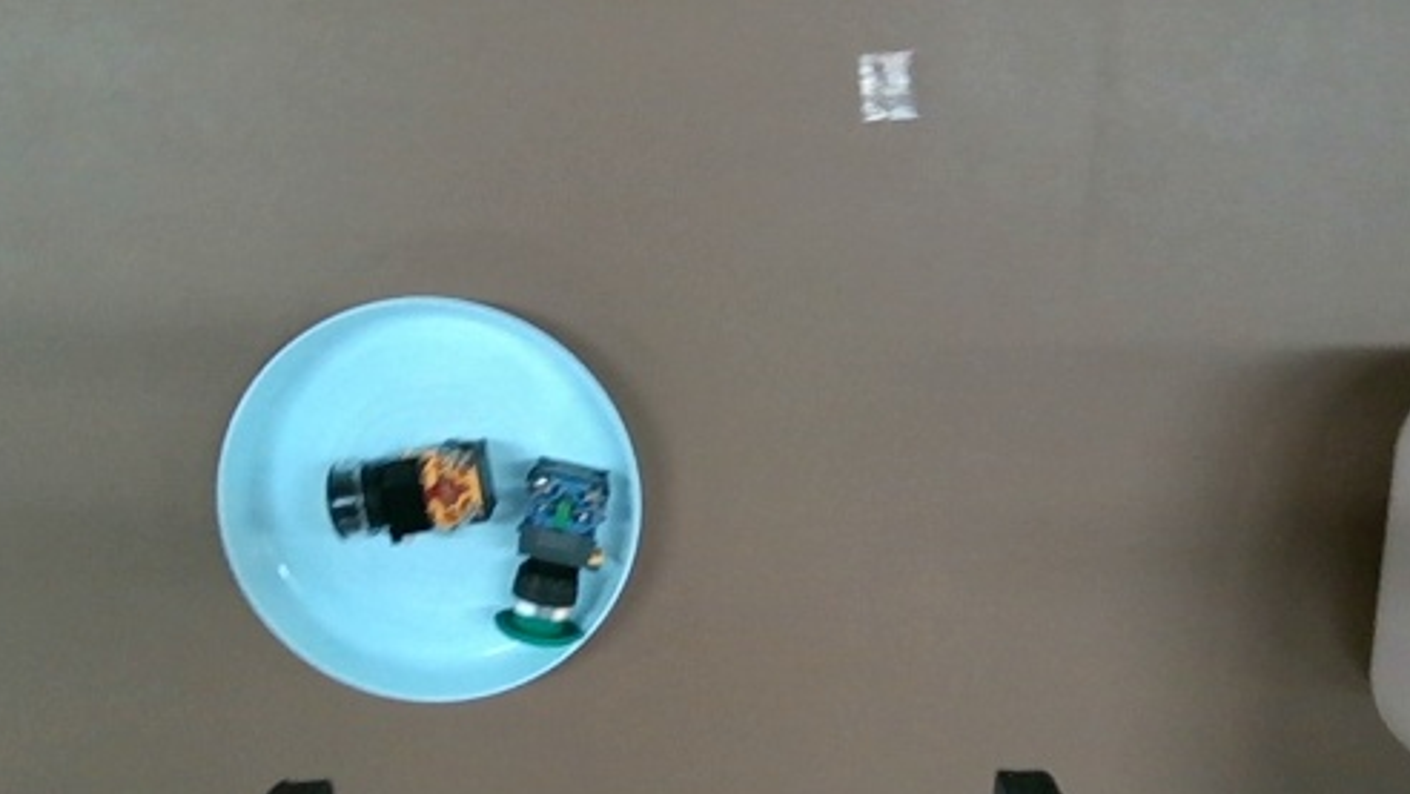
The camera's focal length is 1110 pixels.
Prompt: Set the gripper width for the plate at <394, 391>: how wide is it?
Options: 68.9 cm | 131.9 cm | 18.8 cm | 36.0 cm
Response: 18.8 cm

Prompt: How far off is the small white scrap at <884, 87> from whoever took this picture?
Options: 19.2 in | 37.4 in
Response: 19.2 in

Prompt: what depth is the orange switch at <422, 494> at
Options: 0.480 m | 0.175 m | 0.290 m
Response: 0.480 m

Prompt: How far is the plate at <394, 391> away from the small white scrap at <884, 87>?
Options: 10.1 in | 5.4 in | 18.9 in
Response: 10.1 in

